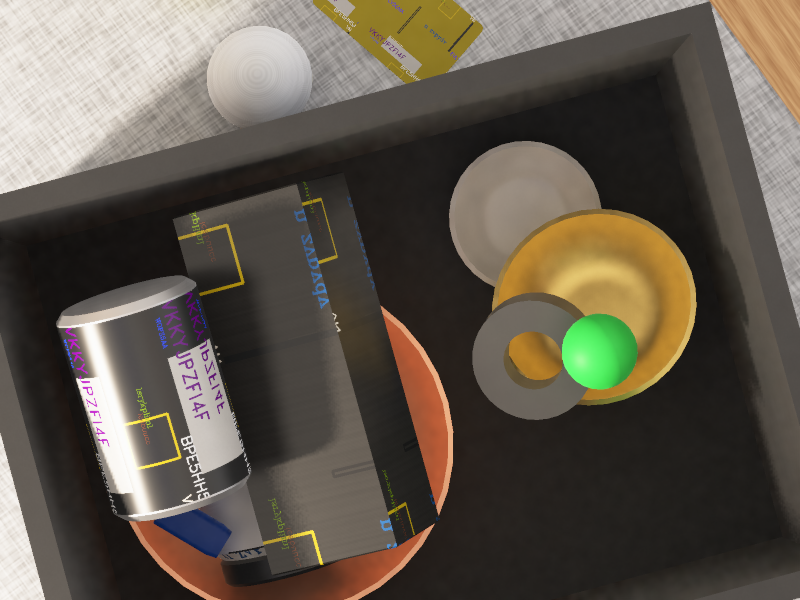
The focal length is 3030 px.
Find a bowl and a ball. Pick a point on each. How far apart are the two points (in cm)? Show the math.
Bowl: pixel (513, 201), depth ≈ 173.1 cm
Ball: pixel (258, 76), depth ≈ 168.0 cm
Offset across the image ≈ 15.9 cm
Depth offset = 173.1 - 168.0 = 5.1 cm
Straight-line distance = √(offset across the image² + depth offset²) = √(15.9² + 5.1²) = 16.7 cm
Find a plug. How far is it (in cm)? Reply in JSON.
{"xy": [197, 531], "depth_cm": 163.9}
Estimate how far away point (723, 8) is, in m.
2.668
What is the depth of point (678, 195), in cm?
173.5
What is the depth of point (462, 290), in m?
1.734
